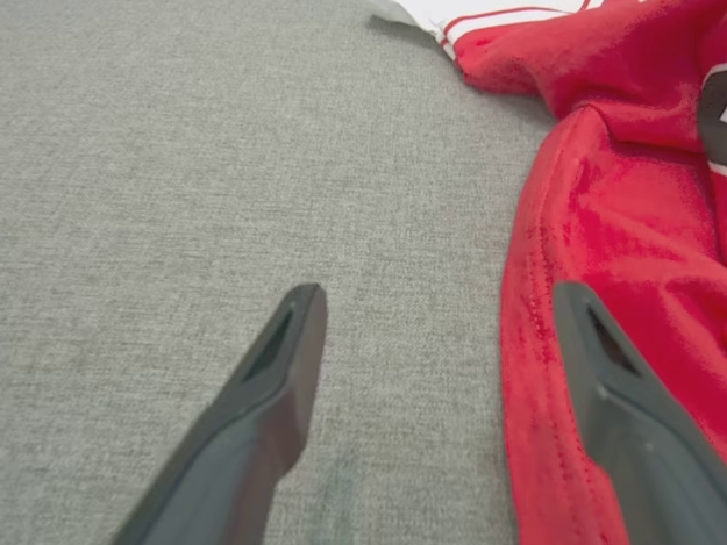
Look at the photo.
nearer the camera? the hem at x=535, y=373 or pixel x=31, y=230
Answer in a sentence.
Looking at the hem at x=535, y=373 and pixel x=31, y=230, what sits nearer the lens is the hem at x=535, y=373.
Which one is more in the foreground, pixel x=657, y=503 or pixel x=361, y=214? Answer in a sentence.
In the depth comparison of pixel x=657, y=503 and pixel x=361, y=214, the closer one is pixel x=657, y=503.
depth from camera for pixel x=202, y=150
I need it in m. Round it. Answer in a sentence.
Along the camera's viewing axis, pixel x=202, y=150 is 0.22 m out.
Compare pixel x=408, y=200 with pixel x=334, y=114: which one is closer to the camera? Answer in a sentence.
Of the two, pixel x=408, y=200 and pixel x=334, y=114, the one nearest the camera is pixel x=408, y=200.
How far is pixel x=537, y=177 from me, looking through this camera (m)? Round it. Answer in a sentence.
Seen from the camera, pixel x=537, y=177 lies at a depth of 0.19 m.
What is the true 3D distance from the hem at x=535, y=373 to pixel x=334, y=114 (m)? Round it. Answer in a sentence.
The actual distance between the hem at x=535, y=373 and pixel x=334, y=114 is close to 0.14 m.
